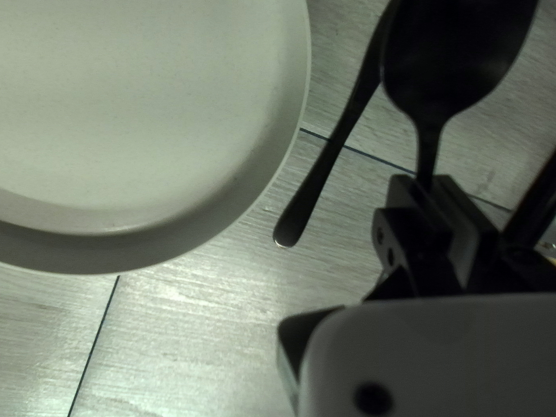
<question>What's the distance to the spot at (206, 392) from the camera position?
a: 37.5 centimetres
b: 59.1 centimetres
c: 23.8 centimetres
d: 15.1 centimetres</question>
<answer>a</answer>
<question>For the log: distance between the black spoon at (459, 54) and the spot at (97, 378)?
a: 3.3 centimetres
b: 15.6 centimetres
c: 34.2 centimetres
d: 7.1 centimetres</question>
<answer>c</answer>
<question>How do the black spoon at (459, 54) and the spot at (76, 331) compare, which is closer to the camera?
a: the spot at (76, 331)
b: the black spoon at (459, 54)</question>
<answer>b</answer>
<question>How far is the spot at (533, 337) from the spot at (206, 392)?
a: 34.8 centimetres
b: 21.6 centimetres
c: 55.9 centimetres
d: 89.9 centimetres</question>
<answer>a</answer>
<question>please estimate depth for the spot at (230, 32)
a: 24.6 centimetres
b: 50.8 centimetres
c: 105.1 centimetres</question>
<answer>a</answer>
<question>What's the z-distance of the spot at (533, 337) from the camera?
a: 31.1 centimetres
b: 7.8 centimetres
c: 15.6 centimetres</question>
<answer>b</answer>
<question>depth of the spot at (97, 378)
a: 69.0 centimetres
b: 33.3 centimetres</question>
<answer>b</answer>
